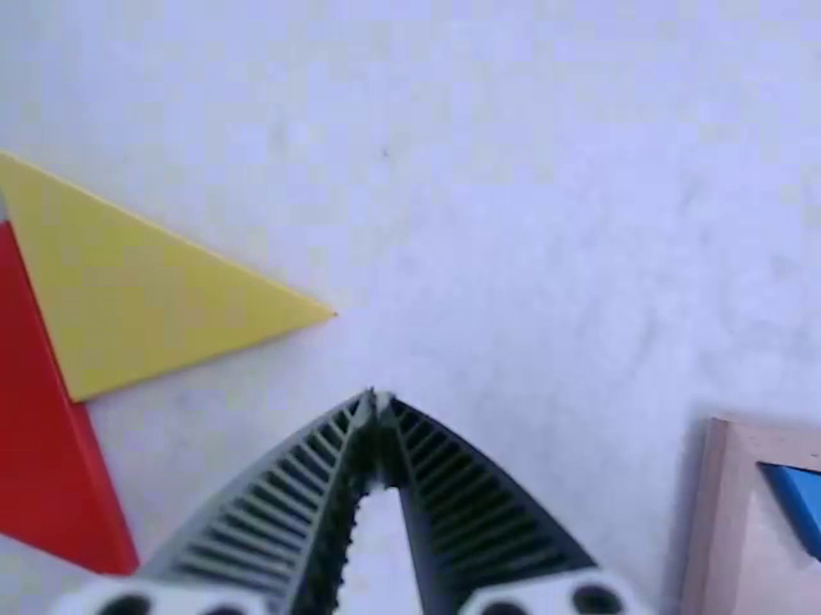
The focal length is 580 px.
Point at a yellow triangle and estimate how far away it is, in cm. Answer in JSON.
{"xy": [137, 304], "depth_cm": 13.7}
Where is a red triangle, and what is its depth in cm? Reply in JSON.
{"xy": [60, 506], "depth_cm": 13.6}
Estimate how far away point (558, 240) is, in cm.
15.2
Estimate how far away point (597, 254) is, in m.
0.15
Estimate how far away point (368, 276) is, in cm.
14.8
